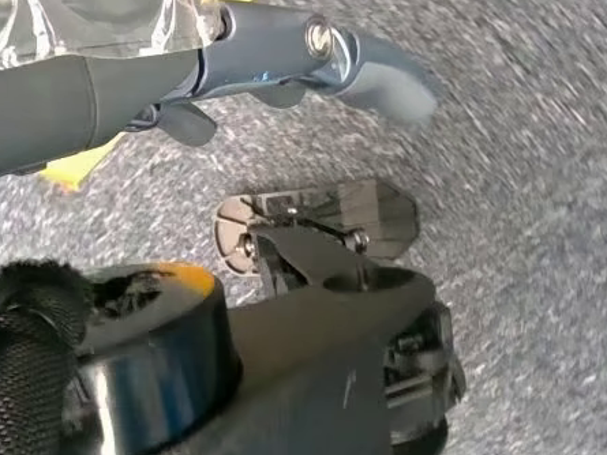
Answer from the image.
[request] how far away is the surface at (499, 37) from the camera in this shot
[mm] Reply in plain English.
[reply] Approximately 414 millimetres.
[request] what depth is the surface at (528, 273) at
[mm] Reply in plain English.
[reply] Estimated at 443 millimetres.
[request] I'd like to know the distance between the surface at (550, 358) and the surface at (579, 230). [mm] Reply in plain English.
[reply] They're about 101 millimetres apart.
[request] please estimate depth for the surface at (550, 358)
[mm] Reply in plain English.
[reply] Estimated at 453 millimetres.
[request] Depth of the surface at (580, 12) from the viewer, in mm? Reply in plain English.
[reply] 402 millimetres, roughly.
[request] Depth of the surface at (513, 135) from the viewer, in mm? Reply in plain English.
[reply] Looks like 425 millimetres.
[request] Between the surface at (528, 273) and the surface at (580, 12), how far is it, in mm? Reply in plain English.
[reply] Approximately 182 millimetres.
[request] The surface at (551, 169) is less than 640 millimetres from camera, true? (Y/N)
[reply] Y
